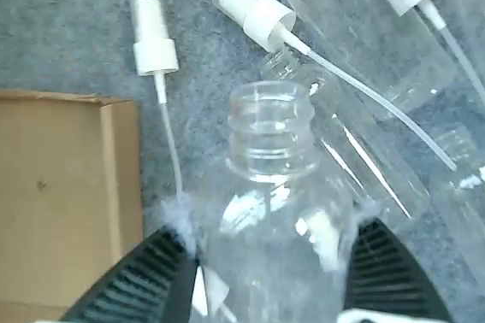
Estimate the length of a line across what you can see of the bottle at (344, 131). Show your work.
Real size ≈ 12.3 cm
Endpoints: (283, 50), (411, 221)
Apparent size = sqrt((411 - 283)^2 + (221 - 50)^2) = 214 px
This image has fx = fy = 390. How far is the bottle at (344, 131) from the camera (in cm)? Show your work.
Depth = focal length * real size / apparent size = 390 * 12.3 / 214 = 22.4 cm
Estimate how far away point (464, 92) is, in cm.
20.4
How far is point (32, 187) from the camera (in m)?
0.26
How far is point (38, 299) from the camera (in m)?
0.28
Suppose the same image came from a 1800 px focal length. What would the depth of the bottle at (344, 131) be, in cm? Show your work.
Depth = focal length * real size / apparent size = 1800 * 12.3 / 214 = 103.5 cm
